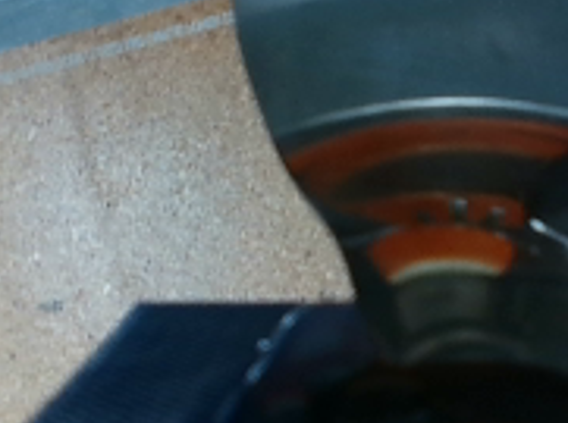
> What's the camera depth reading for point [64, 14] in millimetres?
I'd say 198mm.
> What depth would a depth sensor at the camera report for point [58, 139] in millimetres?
Point [58, 139] sits about 271mm away.
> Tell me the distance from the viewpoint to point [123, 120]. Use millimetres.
Somewhere near 268mm.
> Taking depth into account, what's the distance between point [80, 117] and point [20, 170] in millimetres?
Around 22mm, point to point.
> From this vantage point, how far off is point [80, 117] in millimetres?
Roughly 269mm.
